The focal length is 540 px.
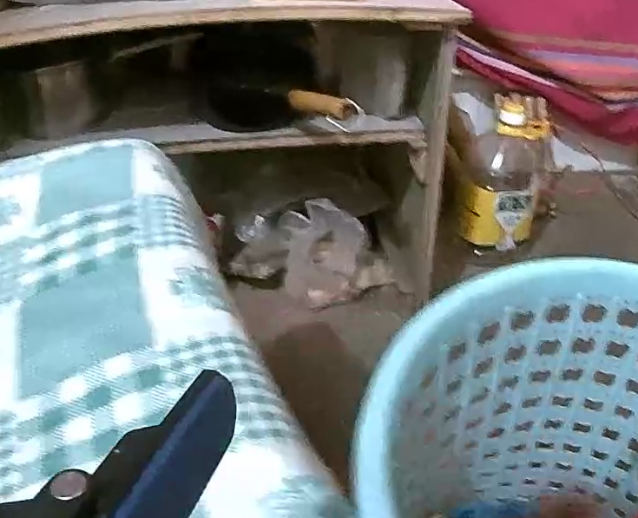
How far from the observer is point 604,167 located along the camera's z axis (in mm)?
1372

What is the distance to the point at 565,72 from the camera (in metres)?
1.091

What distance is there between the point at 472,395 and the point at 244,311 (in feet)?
2.427

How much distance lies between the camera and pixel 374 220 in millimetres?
1070

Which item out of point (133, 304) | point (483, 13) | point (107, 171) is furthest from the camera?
point (483, 13)

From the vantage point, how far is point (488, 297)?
0.254 m

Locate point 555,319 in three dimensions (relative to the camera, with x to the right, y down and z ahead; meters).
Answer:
(0.131, 0.035, 0.279)

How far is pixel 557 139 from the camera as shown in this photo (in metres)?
1.306

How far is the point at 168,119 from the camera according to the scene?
0.825 metres

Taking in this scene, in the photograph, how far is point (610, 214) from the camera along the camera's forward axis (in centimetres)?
125.3

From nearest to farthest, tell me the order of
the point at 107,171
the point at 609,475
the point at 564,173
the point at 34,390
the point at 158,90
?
the point at 34,390
the point at 609,475
the point at 107,171
the point at 158,90
the point at 564,173

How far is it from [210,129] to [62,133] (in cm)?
26.0

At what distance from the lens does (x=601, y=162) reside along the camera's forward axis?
4.469ft

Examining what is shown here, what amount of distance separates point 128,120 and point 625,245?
3.681 feet

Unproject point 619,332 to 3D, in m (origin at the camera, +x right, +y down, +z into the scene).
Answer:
(0.173, 0.046, 0.277)

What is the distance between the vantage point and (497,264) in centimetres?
108.3

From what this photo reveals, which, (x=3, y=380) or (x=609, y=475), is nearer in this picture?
(x=3, y=380)

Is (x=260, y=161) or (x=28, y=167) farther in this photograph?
(x=260, y=161)

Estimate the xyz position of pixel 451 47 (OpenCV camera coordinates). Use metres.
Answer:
(0.172, -0.289, 0.674)

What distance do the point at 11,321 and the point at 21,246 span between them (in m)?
0.074

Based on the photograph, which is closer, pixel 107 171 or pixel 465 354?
pixel 465 354

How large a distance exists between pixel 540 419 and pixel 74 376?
0.280 meters

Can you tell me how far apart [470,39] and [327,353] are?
730mm
